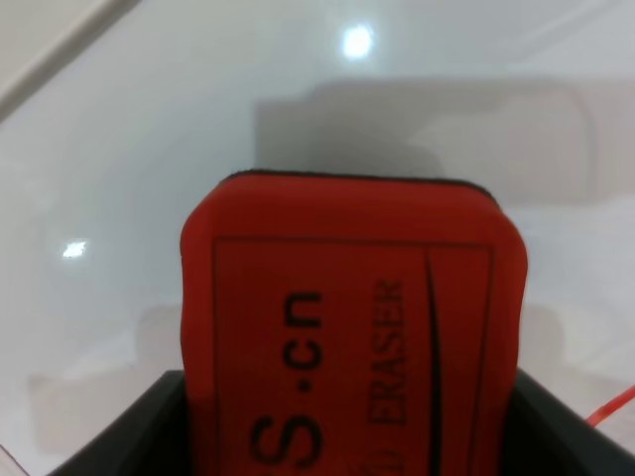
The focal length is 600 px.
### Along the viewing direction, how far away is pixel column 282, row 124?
~14.8 centimetres.

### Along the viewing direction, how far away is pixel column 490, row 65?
~14.3 centimetres.

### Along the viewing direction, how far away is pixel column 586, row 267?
~15.3 centimetres.

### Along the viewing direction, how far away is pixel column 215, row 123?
~14.9 centimetres.

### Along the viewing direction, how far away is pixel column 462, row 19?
~14.0 centimetres.

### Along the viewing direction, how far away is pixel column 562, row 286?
~15.4 centimetres.

